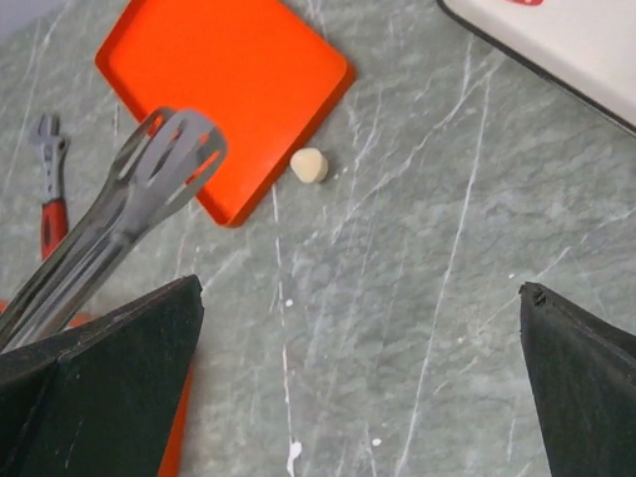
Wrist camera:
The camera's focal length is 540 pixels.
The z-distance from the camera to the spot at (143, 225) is 32.4 cm.
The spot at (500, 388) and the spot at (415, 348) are 7.3 cm apart.
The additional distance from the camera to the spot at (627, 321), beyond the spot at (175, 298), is 21.2 cm.
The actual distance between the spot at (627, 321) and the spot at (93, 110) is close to 63.7 cm.
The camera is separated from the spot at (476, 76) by 42.9 cm.
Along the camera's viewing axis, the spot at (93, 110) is 70.0 cm out.
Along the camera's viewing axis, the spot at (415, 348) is 43.0 cm out.
